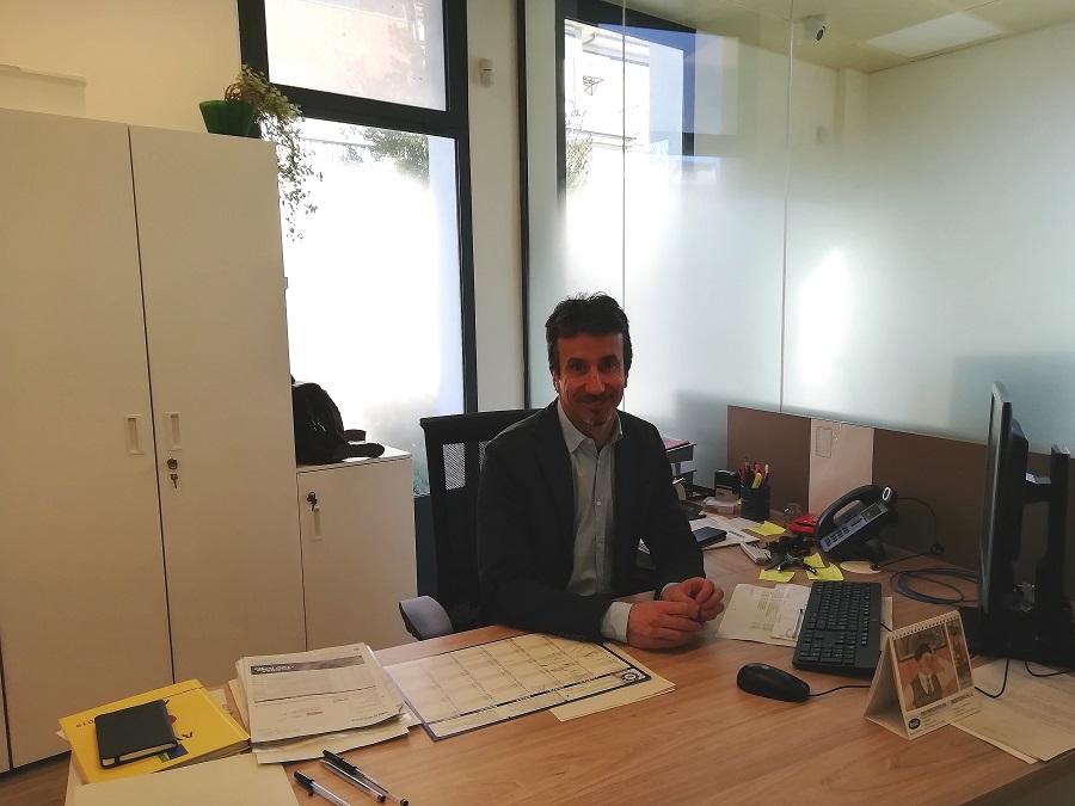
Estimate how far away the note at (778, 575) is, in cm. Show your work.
Edge pixels: (758, 574), (793, 576)
Physical size ≈ 8.2 cm
Apparent size = sqrt((793 - 758)^2 + (576 - 574)^2) = 35 px
Focal length ≈ 810 px
Depth = focal length * physical size / apparent size = 810 * 8.2 / 35 = 189.8 cm
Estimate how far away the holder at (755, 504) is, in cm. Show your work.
Edge pixels: (762, 486), (761, 522)
Physical size ≈ 10.8 cm
Apparent size = sqrt((762 - 761)^2 + (522 - 486)^2) = 36 px
Depth = focal length * physical size / apparent size = 810 * 10.8 / 36 = 243.0 cm
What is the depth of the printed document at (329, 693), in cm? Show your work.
Edge pixels: (247, 722), (400, 696)
Physical size ≈ 25.8 cm
Apparent size = sqrt((400 - 247)^2 + (722 - 696)^2) = 155 px
Depth = focal length * physical size / apparent size = 810 * 25.8 / 155 = 134.8 cm
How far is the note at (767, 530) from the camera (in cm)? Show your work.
Edge pixels: (749, 530), (786, 530)
Physical size ≈ 10.2 cm
Apparent size = 786 - 749 = 37 px
Depth = focal length * physical size / apparent size = 810 * 10.2 / 37 = 223.3 cm
